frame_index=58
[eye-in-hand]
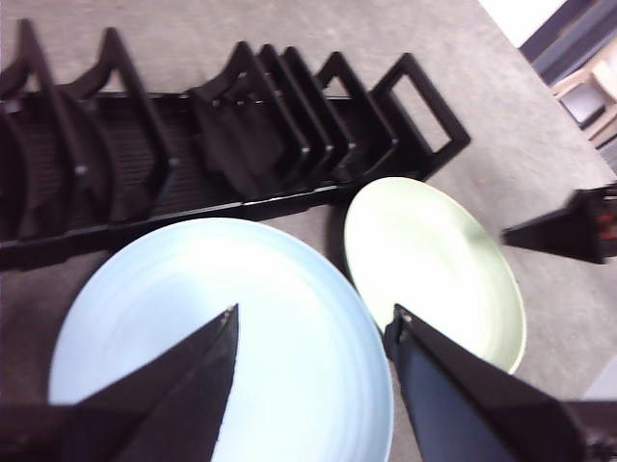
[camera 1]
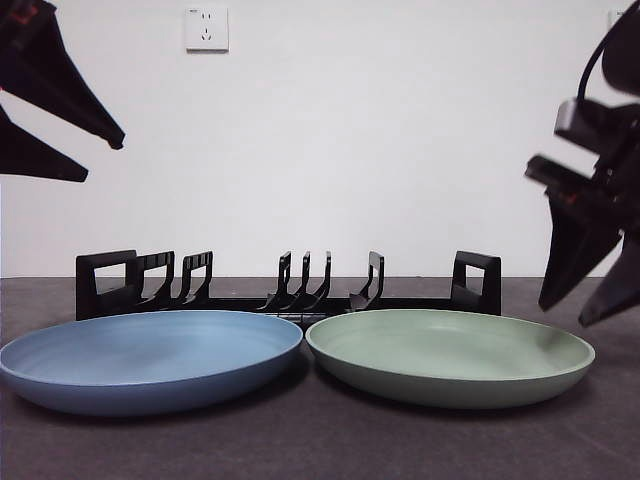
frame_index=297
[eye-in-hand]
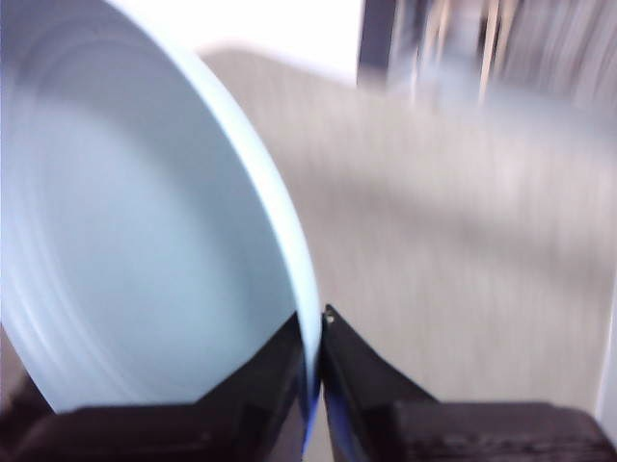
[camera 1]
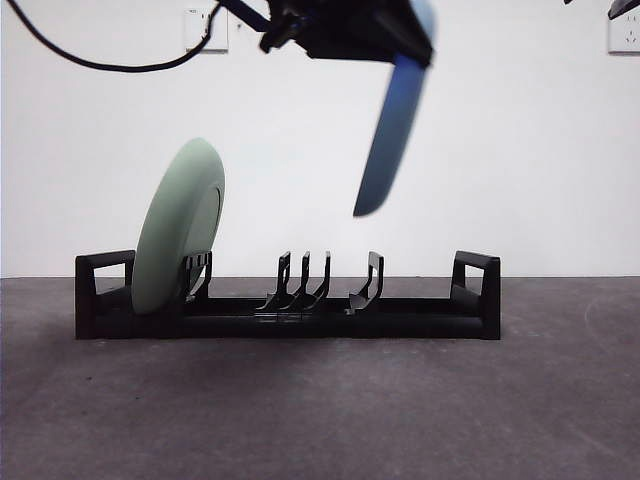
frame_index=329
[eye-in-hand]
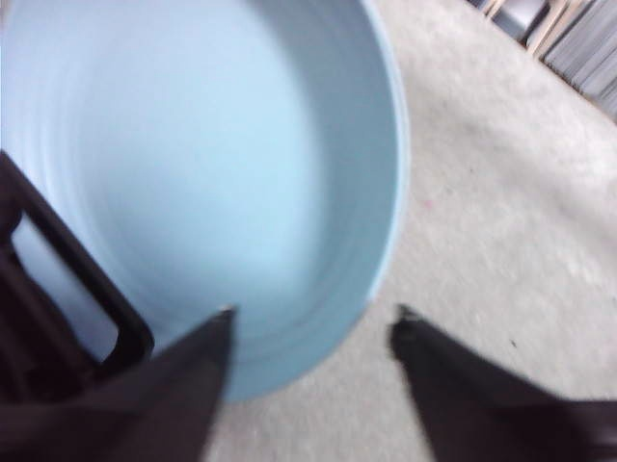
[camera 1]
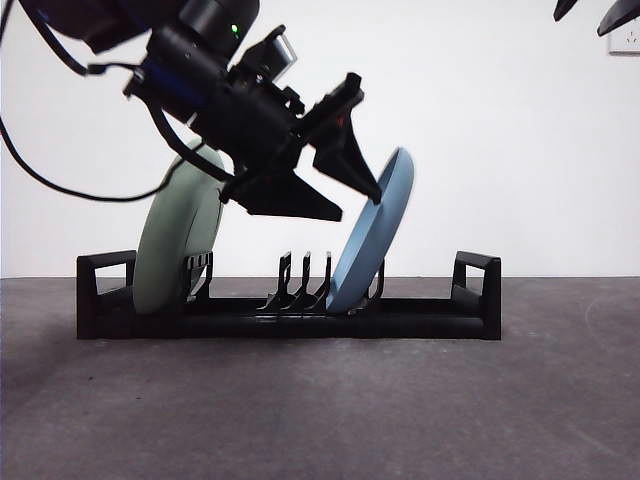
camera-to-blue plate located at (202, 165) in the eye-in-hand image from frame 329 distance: 19.9 centimetres.
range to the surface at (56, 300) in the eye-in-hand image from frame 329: 16.9 centimetres.
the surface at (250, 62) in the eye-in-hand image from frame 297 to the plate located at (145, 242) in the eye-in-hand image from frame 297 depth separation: 73.7 centimetres.
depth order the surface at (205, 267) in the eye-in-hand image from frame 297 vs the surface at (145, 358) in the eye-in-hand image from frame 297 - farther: The surface at (145, 358) in the eye-in-hand image from frame 297.
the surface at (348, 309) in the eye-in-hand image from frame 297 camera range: 44.2 centimetres.
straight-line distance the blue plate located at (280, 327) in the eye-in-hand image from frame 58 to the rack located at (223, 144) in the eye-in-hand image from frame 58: 14.7 centimetres.
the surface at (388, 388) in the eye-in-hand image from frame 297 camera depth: 8.5 centimetres.
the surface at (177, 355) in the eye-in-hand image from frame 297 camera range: 18.0 centimetres.
